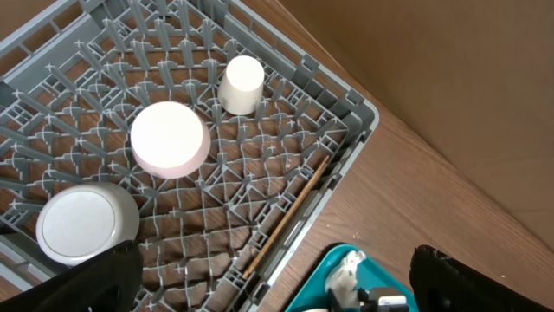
(1) Which lies at the greater depth: the small cup @ (240,84) or the grey dish rack @ (286,103)?
Solution: grey dish rack
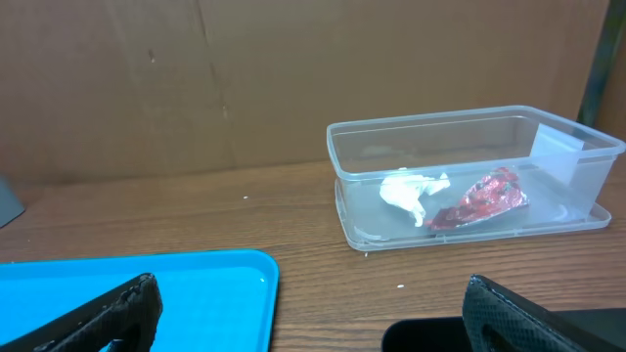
(2) Which lies at the greater depth: the crumpled white napkin @ (411,191) or the black tray @ (421,335)?
Solution: crumpled white napkin
